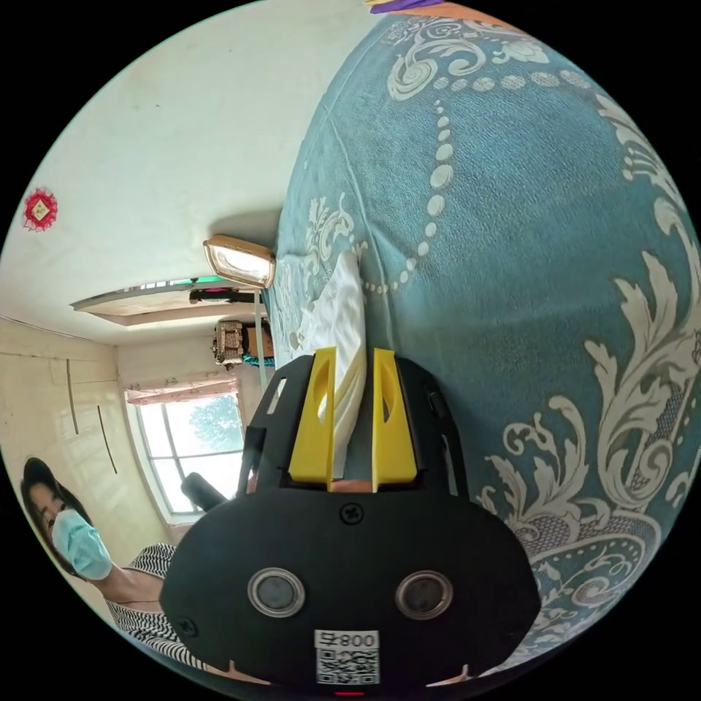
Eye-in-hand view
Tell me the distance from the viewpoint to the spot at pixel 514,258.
0.079 m
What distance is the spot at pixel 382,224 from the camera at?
0.180 m
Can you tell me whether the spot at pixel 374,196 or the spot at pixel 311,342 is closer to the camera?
the spot at pixel 374,196
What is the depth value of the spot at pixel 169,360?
2.655 m
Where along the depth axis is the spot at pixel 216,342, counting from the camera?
2.525 m
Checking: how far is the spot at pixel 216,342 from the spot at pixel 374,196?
3.054 m
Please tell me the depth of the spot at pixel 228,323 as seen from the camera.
2.418 m
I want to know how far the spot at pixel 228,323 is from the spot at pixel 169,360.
1.593 m
